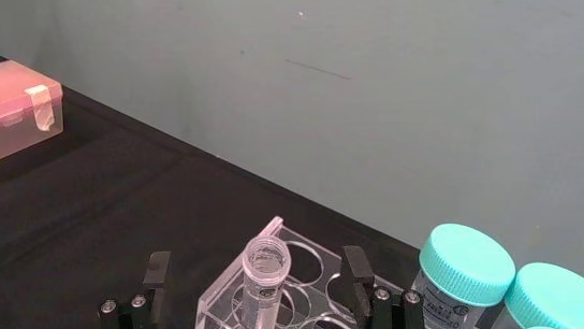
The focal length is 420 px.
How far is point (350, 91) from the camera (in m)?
0.712
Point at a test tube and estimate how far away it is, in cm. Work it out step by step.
Pixel: (265, 254)
Opposite edges: (244, 285), (282, 285)
Size in pixels = 282 − 244 = 38 px
Real size ≈ 1.5 cm
Distance = focal length × real size ÷ size in pixels = 420 × 1.5 ÷ 38 = 16.6 cm
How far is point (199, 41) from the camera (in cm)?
83.7
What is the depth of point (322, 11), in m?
0.685
